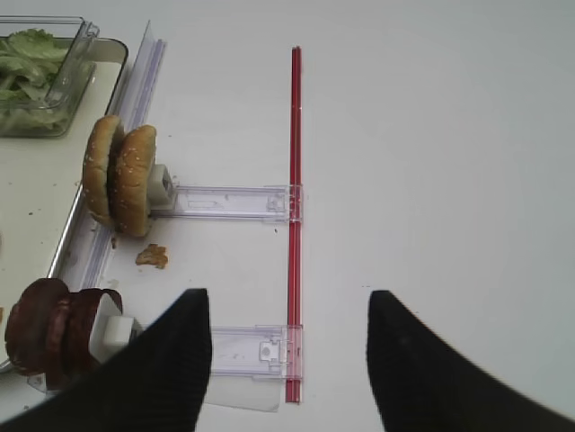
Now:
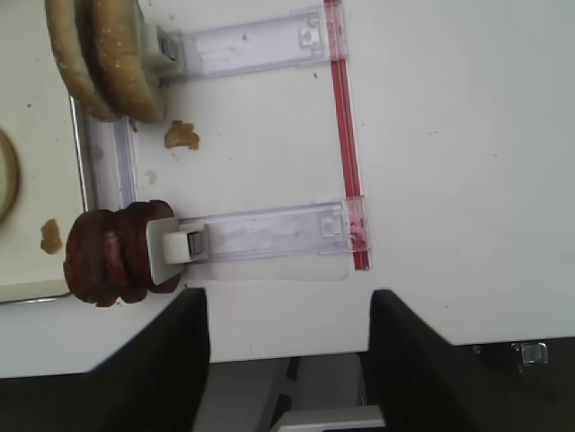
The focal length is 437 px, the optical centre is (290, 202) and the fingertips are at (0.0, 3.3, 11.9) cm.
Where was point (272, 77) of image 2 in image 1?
[241, 225]
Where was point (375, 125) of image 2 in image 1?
[318, 273]
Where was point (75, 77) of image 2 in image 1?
[96, 169]
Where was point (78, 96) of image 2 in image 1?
[89, 185]
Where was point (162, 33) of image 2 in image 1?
[166, 176]
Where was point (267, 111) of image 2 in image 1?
[231, 248]
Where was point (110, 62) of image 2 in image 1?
[125, 169]
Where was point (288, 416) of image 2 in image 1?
out of view
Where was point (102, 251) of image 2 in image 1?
[50, 313]
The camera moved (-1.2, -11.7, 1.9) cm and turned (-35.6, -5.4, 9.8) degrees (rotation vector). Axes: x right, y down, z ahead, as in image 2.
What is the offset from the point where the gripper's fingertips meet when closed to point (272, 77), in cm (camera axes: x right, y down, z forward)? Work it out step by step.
Same point in image 1: (241, 225)
Lens distortion: small
Corrected for the turn = (241, 225) rotated by (35.6, 5.4, -9.8) degrees = (257, -69)
Disparity in y = -69 − 77 = -146 px
Pixels from centre = -69 − 202 = -271 px
Depth = (focal length × move down − pixels from centre × move ahead) / disparity = (437 × (-11.7) − (-271) × 1.9) / (-146) = (-5112.9 − (-514.9)) / (-146) = -4598 / (-146) = 31.5 cm
Right of the camera = (x − centre x) × depth / focal length = (272 − 290) × 31.5 / 437 = -1.3 cm
Down from the camera = (y − centre y) × depth / focal length = (77 − 202) × 31.5 / 437 = -9.0 cm
From the fingertips = (right, down, depth) − fingertips = (-1.3, -9.0, 31.5) − (0.0, 3.3, 11.9) = (-1.3, -12.3, 19.6) cm
Between the fingers? no
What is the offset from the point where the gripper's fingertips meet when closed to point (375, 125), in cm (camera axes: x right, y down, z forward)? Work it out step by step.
Same point in image 1: (318, 273)
Lens distortion: small
Corrected for the turn = (318, 273) rotated by (35.6, 5.4, -9.8) degrees = (353, -25)
Disparity in y = -25 − 125 = -150 px
Pixels from centre = -25 − 202 = -227 px
Depth = (focal length × move down − pixels from centre × move ahead) / disparity = (437 × (-11.7) − (-227) × 1.9) / (-150) = (-5112.9 − (-431.3)) / (-150) = -4681.6 / (-150) = 31.2 cm
Right of the camera = (x − centre x) × depth / focal length = (375 − 290) × 31.2 / 437 = 6.1 cm
Down from the camera = (y − centre y) × depth / focal length = (125 − 202) × 31.2 / 437 = -5.5 cm
From the fingertips = (right, down, depth) − fingertips = (6.1, -5.5, 31.2) − (0.0, 3.3, 11.9) = (6.1, -8.8, 19.3) cm
Between the fingers? no
